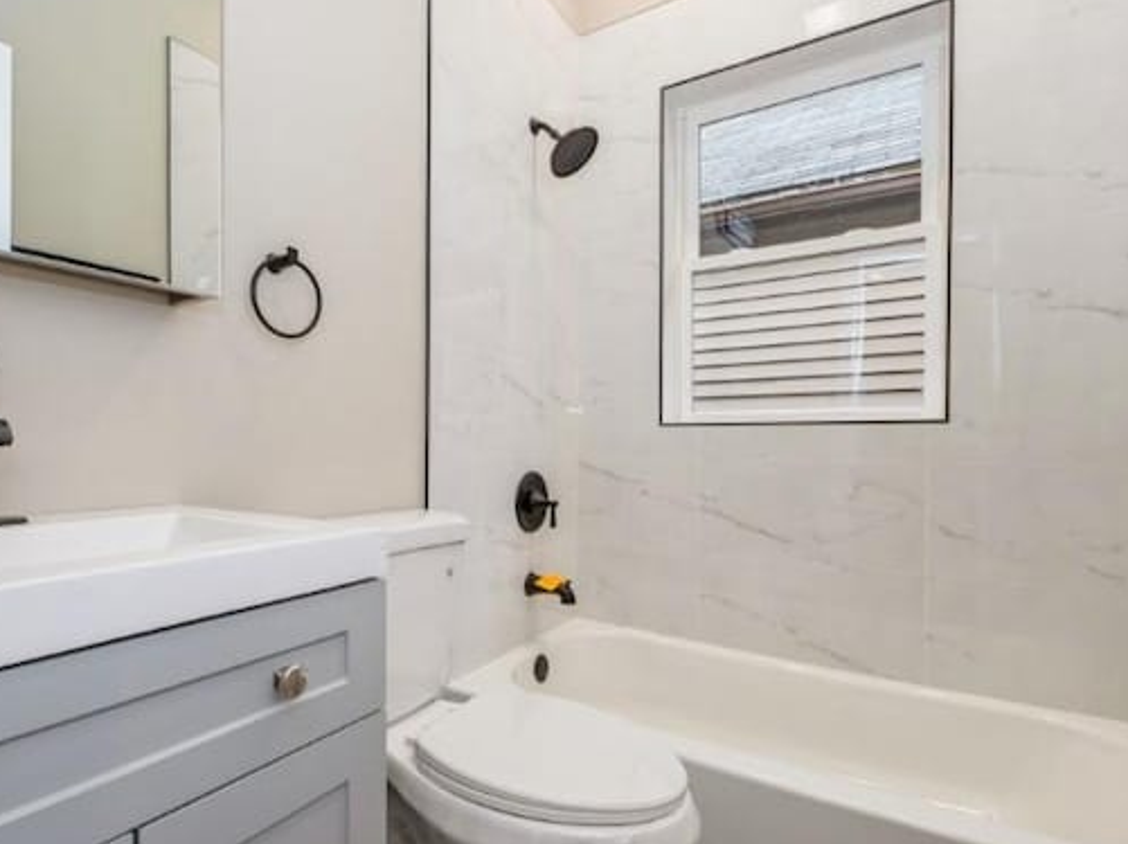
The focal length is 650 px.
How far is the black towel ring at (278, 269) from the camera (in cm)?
126.4
